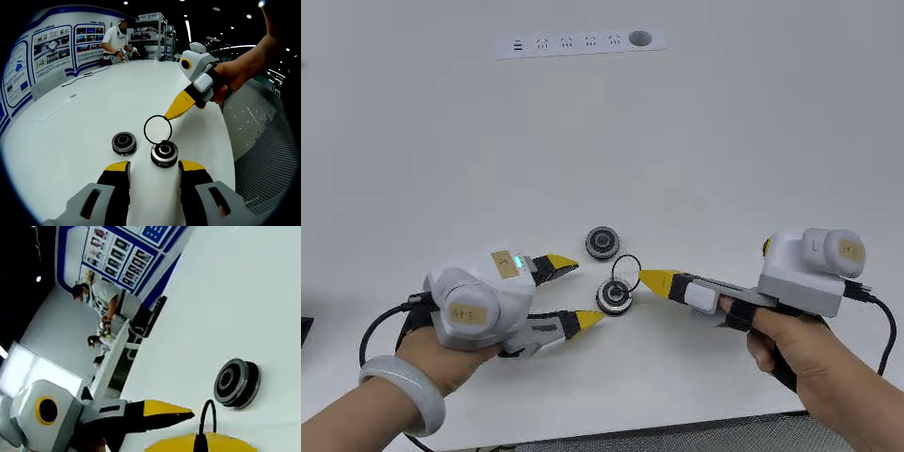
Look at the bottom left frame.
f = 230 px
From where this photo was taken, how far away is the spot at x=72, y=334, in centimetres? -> About 458.5 centimetres
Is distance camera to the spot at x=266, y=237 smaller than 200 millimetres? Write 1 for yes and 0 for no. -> 0
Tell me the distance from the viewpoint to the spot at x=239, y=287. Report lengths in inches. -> About 11.3 inches
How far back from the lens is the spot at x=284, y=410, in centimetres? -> About 13.1 centimetres
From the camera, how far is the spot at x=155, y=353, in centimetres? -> About 54.1 centimetres
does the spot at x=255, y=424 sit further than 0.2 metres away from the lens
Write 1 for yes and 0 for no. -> 0
